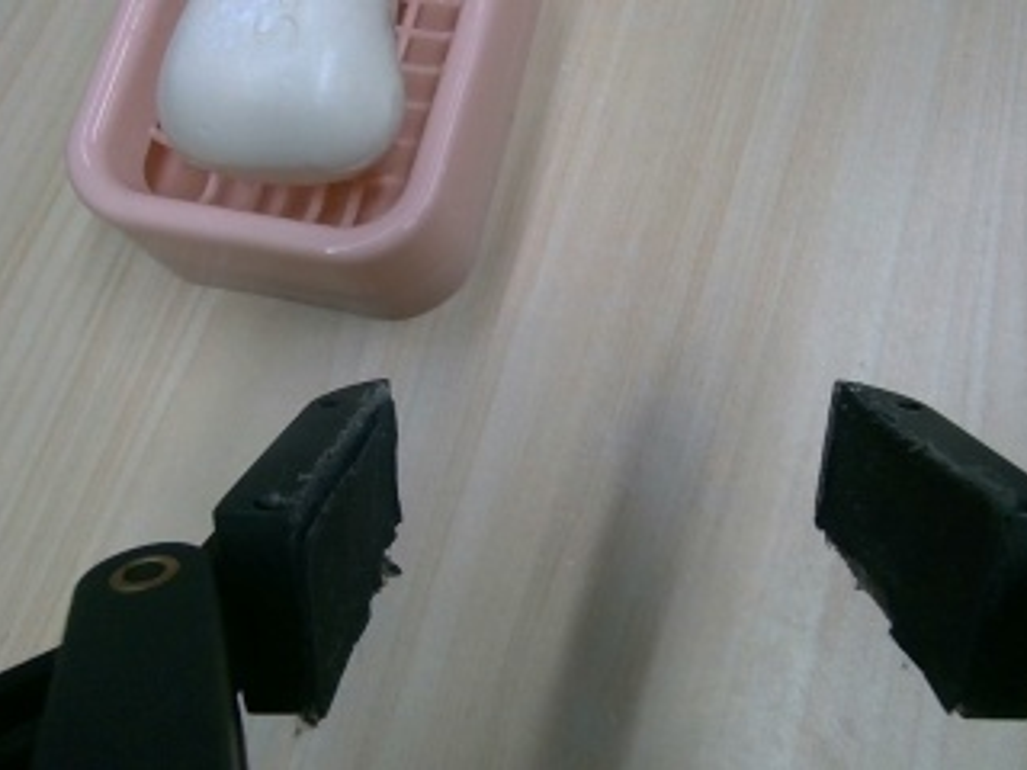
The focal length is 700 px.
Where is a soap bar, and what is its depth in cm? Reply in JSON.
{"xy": [280, 75], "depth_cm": 13.2}
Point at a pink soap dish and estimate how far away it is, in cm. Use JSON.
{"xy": [357, 245], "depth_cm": 13.9}
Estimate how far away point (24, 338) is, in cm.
17.3
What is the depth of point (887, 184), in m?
0.168
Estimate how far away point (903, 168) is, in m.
0.168
